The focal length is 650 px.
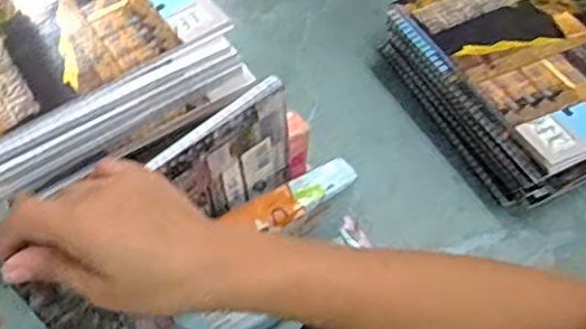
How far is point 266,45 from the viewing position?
0.667 m

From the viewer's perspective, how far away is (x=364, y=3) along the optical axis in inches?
28.08

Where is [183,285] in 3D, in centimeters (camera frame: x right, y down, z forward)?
(-5.4, 5.8, 31.7)

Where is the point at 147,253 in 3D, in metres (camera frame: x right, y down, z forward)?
(-0.072, 0.043, 0.316)

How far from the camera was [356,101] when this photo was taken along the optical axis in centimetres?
64.2

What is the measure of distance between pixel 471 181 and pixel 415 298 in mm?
267

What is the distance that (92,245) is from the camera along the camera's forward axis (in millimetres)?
313

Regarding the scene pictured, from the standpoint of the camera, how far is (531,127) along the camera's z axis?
0.537m

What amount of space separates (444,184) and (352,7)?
227 millimetres

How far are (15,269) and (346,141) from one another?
0.351m

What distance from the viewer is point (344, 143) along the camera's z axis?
2.000ft

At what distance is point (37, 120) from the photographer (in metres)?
0.419

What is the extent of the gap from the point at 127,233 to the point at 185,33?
7.69 inches

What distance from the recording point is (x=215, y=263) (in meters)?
0.324

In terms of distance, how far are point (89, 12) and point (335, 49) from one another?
0.281m

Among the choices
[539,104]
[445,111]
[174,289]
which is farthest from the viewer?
[445,111]

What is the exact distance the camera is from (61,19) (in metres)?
0.469

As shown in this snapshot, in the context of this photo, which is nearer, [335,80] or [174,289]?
[174,289]

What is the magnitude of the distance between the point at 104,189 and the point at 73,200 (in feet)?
0.058

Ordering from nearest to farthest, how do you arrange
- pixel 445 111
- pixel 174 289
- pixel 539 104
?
pixel 174 289, pixel 539 104, pixel 445 111

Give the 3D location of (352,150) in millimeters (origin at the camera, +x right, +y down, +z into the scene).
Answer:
(51, -14, 605)
